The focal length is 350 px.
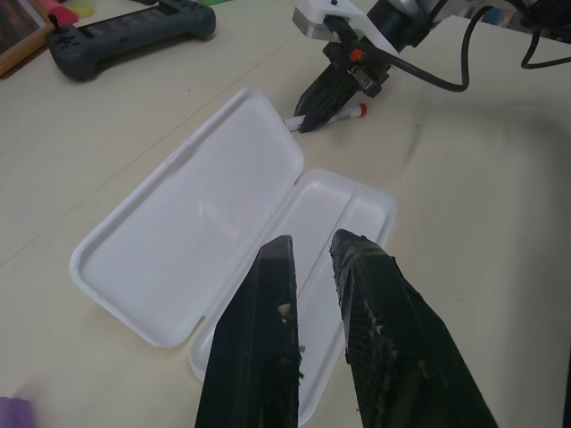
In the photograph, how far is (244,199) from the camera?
0.914ft

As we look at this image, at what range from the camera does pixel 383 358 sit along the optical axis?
6.2 cm

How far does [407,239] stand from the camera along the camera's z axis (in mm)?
303

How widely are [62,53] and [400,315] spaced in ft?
1.649

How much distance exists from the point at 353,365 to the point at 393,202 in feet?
0.865

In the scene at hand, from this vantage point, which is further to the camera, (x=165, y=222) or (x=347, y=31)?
(x=347, y=31)

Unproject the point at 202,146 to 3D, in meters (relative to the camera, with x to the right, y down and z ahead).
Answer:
(-0.058, -0.048, 0.248)

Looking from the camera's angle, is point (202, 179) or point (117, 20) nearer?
point (202, 179)

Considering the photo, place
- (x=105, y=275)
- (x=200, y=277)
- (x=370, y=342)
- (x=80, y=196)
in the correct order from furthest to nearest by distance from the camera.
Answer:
(x=80, y=196) > (x=200, y=277) > (x=105, y=275) > (x=370, y=342)

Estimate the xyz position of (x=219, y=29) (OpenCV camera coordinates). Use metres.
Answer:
(-0.106, -0.296, 0.556)

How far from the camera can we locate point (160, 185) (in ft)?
0.734

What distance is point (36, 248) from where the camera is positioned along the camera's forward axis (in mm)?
299

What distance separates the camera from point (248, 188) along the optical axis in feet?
0.923

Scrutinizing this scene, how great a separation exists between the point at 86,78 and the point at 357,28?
35.0 cm

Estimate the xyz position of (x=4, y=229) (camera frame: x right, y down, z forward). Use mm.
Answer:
(-253, 13, 312)

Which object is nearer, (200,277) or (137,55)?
(200,277)

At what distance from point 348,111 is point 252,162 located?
16.4 centimetres

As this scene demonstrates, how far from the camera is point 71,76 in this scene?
0.433 metres

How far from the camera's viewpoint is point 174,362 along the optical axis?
236 mm

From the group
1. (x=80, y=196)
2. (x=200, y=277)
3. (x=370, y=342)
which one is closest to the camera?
(x=370, y=342)

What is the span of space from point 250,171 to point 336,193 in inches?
3.64

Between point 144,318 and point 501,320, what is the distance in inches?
9.92

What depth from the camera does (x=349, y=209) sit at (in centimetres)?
32.1
